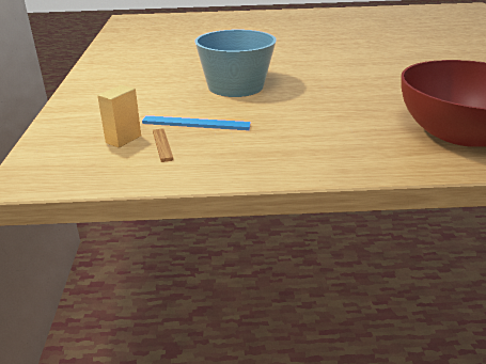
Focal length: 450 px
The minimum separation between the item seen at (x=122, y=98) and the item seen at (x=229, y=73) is 14.7 centimetres.
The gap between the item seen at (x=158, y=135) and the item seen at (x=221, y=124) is 1.8 centimetres.
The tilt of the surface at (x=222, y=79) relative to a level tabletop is 76°.
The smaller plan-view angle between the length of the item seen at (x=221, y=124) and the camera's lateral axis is 8°.
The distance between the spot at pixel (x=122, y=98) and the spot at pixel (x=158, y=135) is 6.6 centimetres.
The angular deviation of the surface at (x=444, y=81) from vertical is 24°.
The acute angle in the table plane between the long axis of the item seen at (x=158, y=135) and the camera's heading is 17°.
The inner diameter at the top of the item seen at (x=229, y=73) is 11.4 centimetres.
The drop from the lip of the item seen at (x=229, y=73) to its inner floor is 6.7 centimetres.
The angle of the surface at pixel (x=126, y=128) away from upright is 0°.
